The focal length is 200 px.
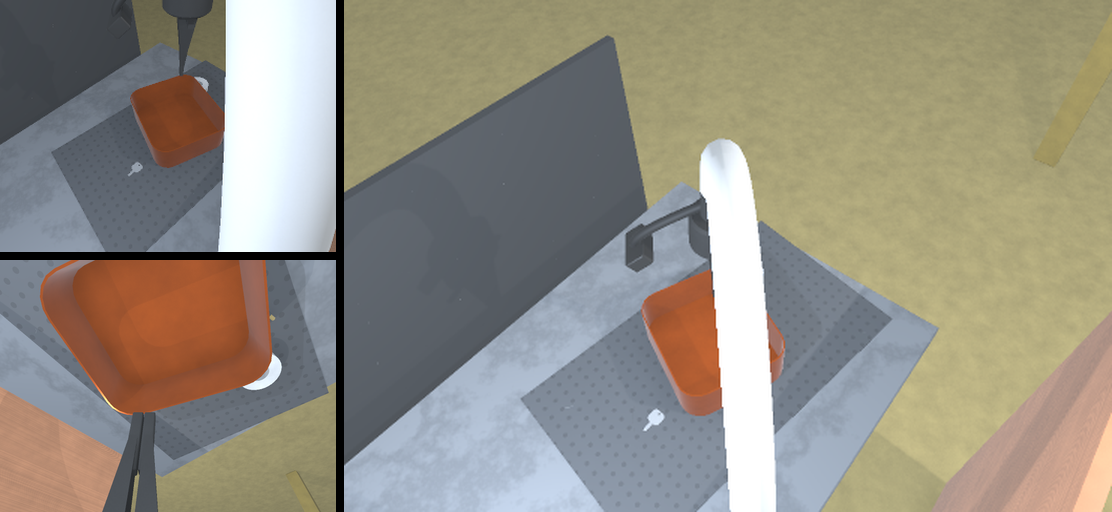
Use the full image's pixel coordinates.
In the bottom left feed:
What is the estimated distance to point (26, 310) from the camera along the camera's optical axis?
0.289 meters

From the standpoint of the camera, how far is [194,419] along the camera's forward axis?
0.416 metres

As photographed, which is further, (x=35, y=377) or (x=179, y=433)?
(x=179, y=433)

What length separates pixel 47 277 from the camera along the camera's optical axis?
193 millimetres

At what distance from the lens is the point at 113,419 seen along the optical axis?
1.372 feet

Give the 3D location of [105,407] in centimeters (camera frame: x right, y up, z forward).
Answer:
(-12.6, -4.3, 39.9)

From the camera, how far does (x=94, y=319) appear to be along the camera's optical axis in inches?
11.53

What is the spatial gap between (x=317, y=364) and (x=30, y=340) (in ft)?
1.574

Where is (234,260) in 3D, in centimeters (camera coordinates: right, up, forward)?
(8.4, 15.9, 25.0)

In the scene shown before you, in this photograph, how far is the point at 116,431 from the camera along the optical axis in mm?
439

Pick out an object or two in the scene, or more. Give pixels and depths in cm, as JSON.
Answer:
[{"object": "bin", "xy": [162, 326], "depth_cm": 29.9}]

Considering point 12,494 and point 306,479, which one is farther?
point 306,479

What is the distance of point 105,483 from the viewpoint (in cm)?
62.6

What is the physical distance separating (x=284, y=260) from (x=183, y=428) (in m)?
0.331

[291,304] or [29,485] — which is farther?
[29,485]

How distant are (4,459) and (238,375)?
0.562 metres

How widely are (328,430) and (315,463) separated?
378mm

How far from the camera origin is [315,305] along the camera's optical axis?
0.285 m
